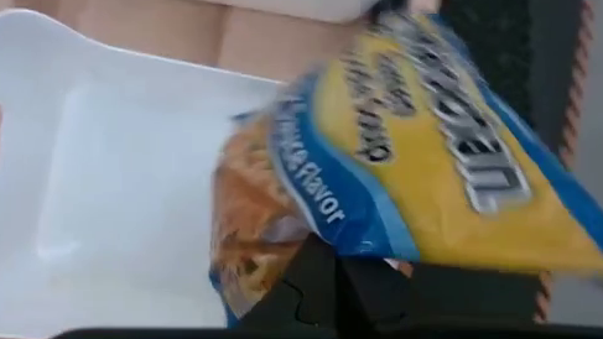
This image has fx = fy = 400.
Question: How far from point column 492, row 15 is point column 581, row 181 in cm?
Answer: Roughly 94.3cm

Question: Let me know whether point column 492, row 15 is farther from the camera than 30cm. Yes or no?
Answer: Yes

Question: Guess how far point column 597, row 104 is from the lens. Give it in cm.
Answer: Roughly 130.2cm

Question: Give me the range from the camera to point column 244, row 42. Give it in cm.
Answer: Roughly 26.2cm

Question: Kindly provide the distance between point column 471, row 22 and point column 318, row 220. Give it in cm.
Answer: Roughly 60.4cm

